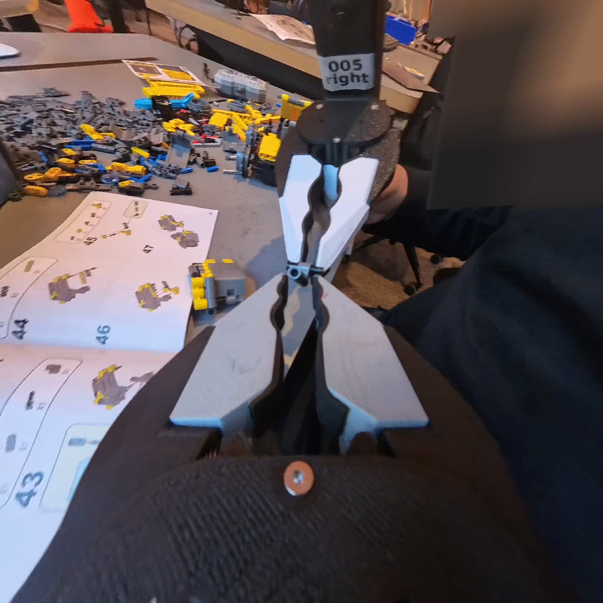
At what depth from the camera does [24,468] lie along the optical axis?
0.381ft

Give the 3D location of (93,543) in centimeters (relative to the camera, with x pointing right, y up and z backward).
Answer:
(-3.5, -4.0, -4.2)

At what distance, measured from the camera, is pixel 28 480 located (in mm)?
115

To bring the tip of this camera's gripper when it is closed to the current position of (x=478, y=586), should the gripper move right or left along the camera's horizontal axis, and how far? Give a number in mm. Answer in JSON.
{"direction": "right", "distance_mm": 27}

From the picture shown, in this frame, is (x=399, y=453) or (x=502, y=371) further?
(x=502, y=371)

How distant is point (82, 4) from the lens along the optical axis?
87.36 inches

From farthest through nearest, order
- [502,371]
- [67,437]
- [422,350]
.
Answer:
[422,350]
[502,371]
[67,437]

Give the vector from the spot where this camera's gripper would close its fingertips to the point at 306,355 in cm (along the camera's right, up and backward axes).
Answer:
(0.5, -6.0, -5.9)

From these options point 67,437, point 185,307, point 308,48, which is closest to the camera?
point 67,437

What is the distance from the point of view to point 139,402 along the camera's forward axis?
0.068 metres

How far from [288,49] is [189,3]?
31.9 centimetres

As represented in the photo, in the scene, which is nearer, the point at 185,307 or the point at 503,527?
the point at 503,527

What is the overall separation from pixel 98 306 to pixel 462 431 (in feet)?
0.707

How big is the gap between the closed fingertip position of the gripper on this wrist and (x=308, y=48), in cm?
82.1

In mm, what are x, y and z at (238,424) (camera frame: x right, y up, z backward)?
(-16, -32, -65)

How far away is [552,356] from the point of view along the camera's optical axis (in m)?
0.141

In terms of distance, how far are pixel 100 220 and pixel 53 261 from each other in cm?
6.9

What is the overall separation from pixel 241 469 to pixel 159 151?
397mm

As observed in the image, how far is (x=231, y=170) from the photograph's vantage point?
34.9cm

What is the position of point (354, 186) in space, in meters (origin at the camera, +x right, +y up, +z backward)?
(0.037, 0.080, -0.177)

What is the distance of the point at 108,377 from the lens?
0.475 ft

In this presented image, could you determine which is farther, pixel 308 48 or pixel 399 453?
pixel 308 48

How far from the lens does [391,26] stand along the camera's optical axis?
2.231 m

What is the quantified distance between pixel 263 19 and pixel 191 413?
95.3 centimetres

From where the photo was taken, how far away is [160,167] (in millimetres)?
310

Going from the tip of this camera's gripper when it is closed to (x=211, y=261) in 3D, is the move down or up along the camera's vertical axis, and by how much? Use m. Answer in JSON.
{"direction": "up", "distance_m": 0.021}

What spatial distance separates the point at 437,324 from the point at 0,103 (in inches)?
22.29
